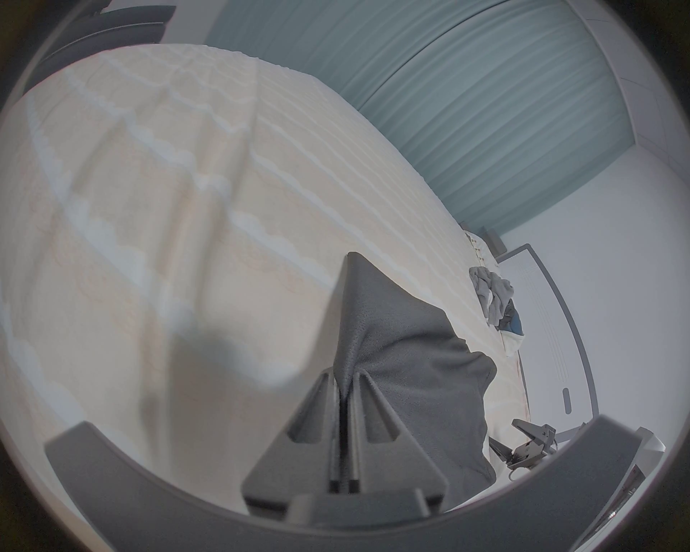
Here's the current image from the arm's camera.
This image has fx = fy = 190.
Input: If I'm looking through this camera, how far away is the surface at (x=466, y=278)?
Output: 0.524 m.
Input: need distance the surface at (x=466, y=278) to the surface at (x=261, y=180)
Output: 0.602 m.
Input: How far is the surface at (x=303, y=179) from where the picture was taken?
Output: 0.180 m.
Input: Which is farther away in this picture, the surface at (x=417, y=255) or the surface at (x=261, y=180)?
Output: The surface at (x=417, y=255).
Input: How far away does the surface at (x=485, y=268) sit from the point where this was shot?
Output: 0.642 m.
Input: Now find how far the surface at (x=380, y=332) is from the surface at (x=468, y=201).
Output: 1.758 m.
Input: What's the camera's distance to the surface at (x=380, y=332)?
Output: 0.134 m.
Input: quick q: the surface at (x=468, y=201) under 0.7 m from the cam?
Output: No.
